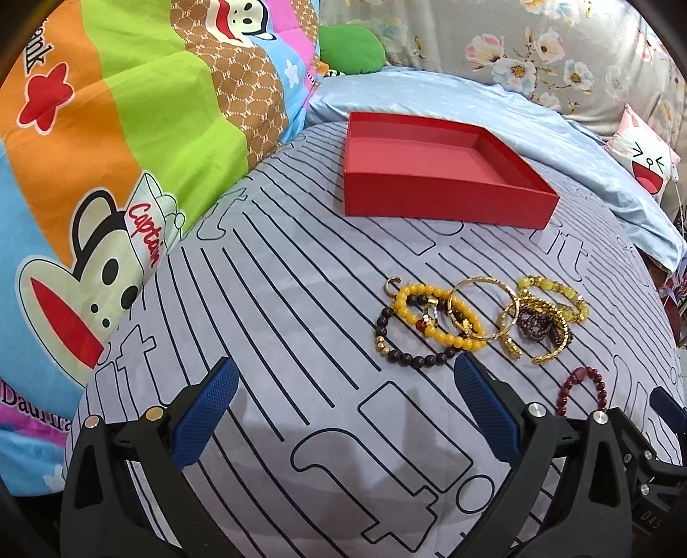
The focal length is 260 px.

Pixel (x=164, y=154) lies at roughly 234 mm from the camera.
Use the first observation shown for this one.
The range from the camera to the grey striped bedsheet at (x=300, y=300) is 195 mm.
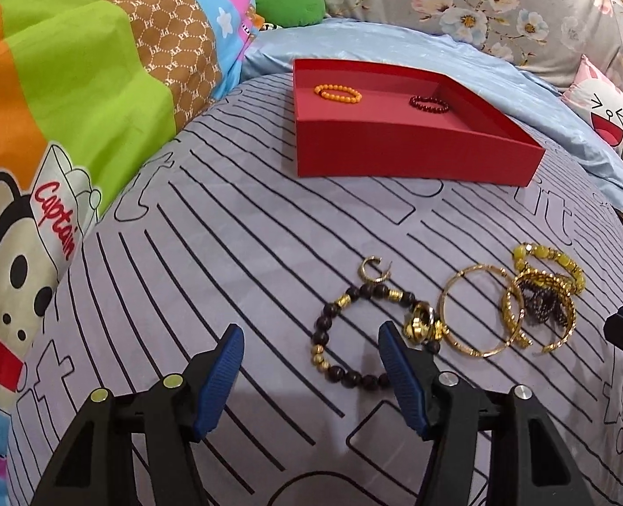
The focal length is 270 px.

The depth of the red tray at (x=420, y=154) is 191 mm.
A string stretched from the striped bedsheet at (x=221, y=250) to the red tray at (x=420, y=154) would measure 162 mm.
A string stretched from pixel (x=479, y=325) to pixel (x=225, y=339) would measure 137 mm.
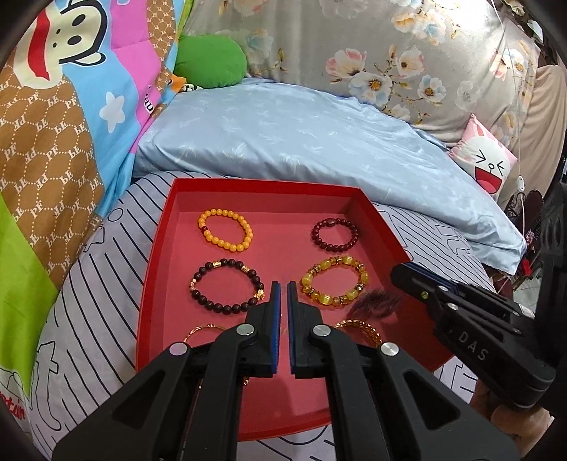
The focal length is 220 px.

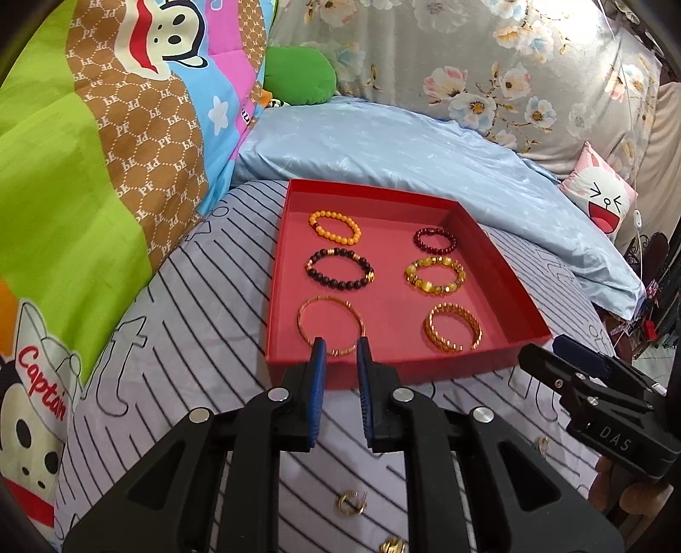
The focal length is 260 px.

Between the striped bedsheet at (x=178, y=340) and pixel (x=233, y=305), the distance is 59 mm.
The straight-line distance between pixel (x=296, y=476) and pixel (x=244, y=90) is 555 mm.
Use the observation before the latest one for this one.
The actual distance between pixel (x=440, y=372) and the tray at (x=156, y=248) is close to 310 mm.
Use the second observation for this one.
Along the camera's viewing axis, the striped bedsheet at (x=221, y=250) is 162 mm out.
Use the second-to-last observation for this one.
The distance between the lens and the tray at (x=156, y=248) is 157 mm.
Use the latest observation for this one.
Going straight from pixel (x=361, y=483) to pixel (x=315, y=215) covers 294 mm.
